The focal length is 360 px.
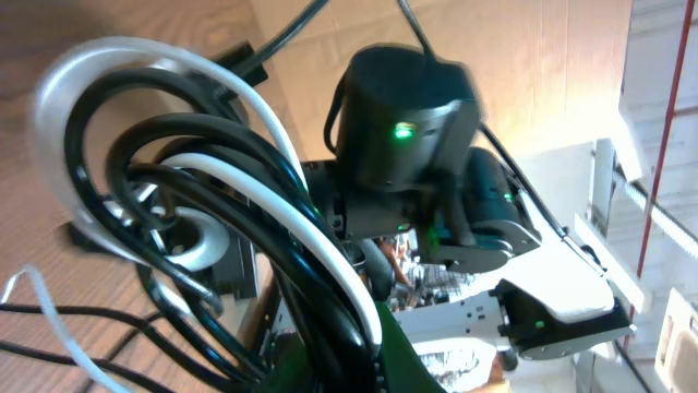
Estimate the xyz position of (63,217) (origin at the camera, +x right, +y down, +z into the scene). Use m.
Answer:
(-0.240, 0.017, 0.292)

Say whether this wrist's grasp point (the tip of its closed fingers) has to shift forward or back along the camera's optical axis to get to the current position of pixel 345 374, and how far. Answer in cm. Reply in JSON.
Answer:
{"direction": "back", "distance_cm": 2.6}

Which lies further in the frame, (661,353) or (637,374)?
(637,374)

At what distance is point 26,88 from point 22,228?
0.374 ft

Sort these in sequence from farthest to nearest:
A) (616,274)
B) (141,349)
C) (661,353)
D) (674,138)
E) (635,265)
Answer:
(635,265), (616,274), (674,138), (661,353), (141,349)

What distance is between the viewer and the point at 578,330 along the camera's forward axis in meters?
0.355

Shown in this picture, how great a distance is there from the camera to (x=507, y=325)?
1.337ft

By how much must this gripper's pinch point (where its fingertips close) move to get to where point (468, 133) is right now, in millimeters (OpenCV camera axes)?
(59, -65, 81)

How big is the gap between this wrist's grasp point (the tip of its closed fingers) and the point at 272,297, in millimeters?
547

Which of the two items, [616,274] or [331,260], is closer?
[331,260]

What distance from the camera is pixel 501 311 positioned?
0.420 meters

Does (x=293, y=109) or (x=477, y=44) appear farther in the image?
(x=293, y=109)

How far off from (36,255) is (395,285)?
6.006ft

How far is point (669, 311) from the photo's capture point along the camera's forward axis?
2.603 metres

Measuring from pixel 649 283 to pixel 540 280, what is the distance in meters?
4.543

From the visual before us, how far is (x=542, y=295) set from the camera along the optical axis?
32.6 centimetres

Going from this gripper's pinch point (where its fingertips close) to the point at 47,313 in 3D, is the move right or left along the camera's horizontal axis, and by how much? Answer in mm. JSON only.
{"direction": "left", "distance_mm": 223}

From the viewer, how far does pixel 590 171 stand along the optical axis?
142.73 inches

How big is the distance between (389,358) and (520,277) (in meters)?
0.283

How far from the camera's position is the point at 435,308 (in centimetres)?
45.9

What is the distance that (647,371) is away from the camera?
3.845m

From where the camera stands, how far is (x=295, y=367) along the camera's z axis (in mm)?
61

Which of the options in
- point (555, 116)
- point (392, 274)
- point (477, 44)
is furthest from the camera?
point (392, 274)

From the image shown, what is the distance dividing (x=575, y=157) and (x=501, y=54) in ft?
11.049

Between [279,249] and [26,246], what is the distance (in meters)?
0.303

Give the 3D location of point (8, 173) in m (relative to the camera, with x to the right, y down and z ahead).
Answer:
(-0.254, -0.018, 0.259)

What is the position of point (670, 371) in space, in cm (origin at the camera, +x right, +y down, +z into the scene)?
(238.0, 130.5, 262.6)
